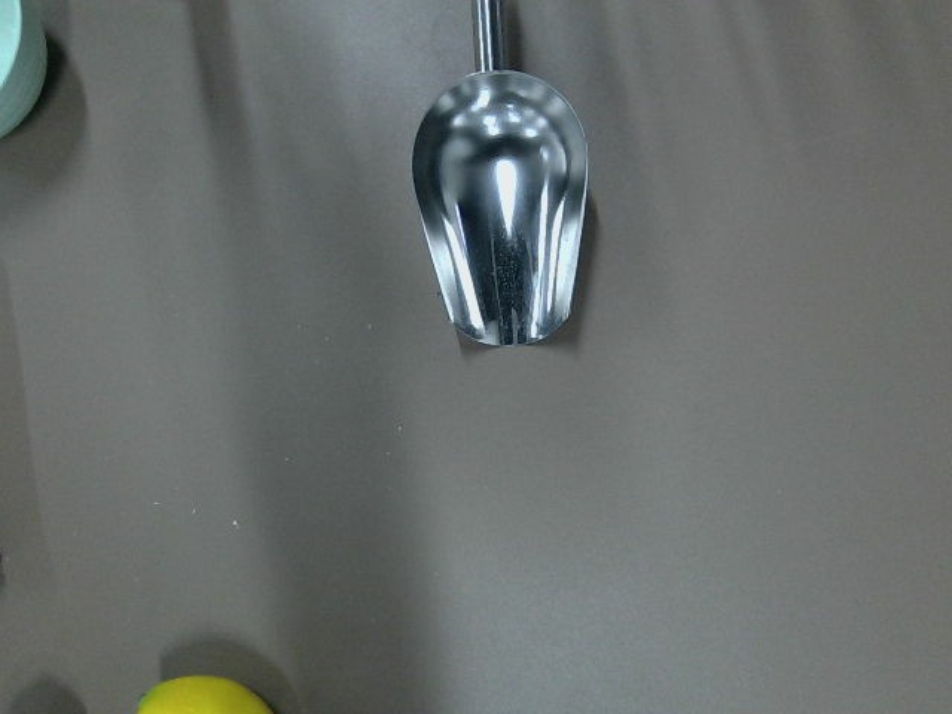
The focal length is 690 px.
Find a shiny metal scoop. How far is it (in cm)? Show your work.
Position in the image: (500, 152)
Edges: (414, 172), (586, 172)
Apparent span = 586 - 414 = 172 px
Physical span: about 9.5 cm
Depth = focal length * physical span / apparent span = 690 * 9.5 / 172 = 38.1 cm
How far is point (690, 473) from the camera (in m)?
0.39
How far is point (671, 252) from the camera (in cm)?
40.1
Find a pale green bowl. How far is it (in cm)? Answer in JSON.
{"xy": [21, 30], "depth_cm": 39.3}
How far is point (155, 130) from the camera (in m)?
0.43
